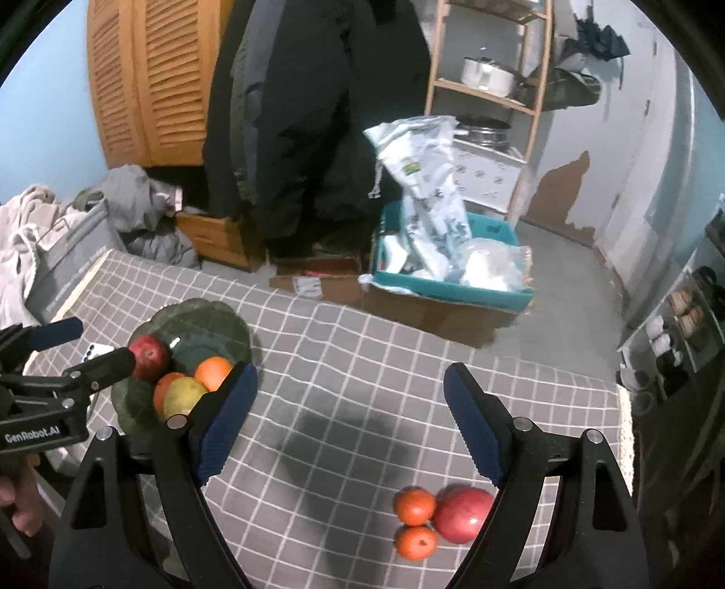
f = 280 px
What's the distance to point (159, 316) from the camera position in cm? A rough figure will do. about 37 cm
From the camera's point of view, is point (425, 301) or point (335, 522) farther away? point (425, 301)
Which is farther from the spot the photo was taken from, point (490, 212) or point (294, 148)? point (490, 212)
How far does point (335, 522) sit from point (294, 148) in cm? A rough figure will do. about 62 cm
For this image, determine the depth of point (330, 113). Report lengths in cm. A rough figure will do. about 48 cm
Estimate depth: point (233, 327). Report lengths in cm. A rough figure will do. about 37 cm
Distance between point (490, 212) and point (425, 301) please
Report lengths in cm. A rough figure will do. about 38 cm
how far between point (159, 316) and point (233, 327)
Report lengths in cm. A rough figure will do. about 14 cm
